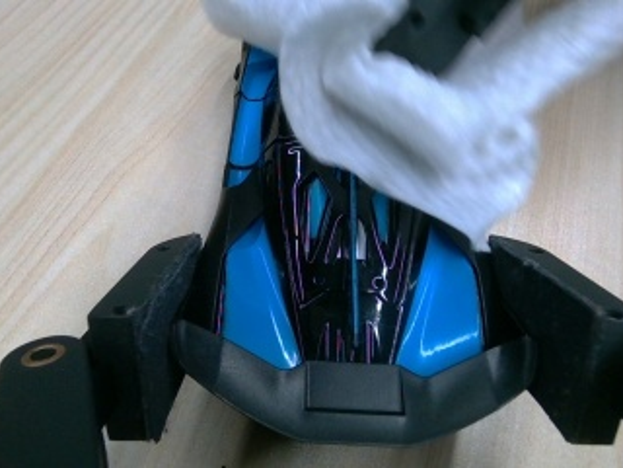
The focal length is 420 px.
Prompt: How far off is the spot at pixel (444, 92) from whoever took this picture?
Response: 83 millimetres

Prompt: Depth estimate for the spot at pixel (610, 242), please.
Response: 137 millimetres

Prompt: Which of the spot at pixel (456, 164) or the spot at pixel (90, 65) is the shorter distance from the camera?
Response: The spot at pixel (456, 164)

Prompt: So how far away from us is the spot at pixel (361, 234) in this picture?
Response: 82 millimetres

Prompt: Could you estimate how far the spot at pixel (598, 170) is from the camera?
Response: 150 millimetres

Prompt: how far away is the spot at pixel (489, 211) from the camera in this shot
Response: 85 millimetres

